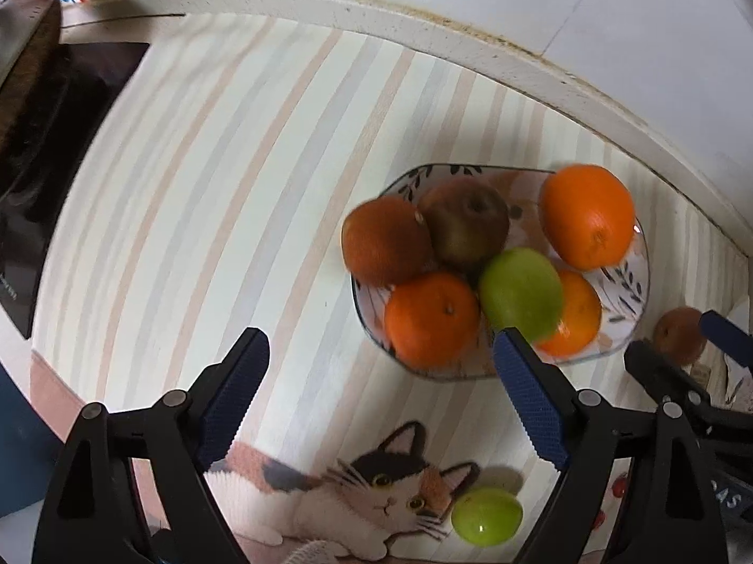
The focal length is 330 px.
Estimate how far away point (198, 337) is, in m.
0.227
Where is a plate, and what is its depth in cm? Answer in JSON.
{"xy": [620, 287], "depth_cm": 24.3}
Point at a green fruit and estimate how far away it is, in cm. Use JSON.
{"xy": [520, 289], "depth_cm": 16.9}
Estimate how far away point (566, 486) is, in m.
0.042
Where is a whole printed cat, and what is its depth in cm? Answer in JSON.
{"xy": [384, 494], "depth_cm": 20.9}
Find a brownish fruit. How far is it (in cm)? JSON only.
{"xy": [387, 248], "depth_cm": 17.6}
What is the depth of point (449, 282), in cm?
19.5
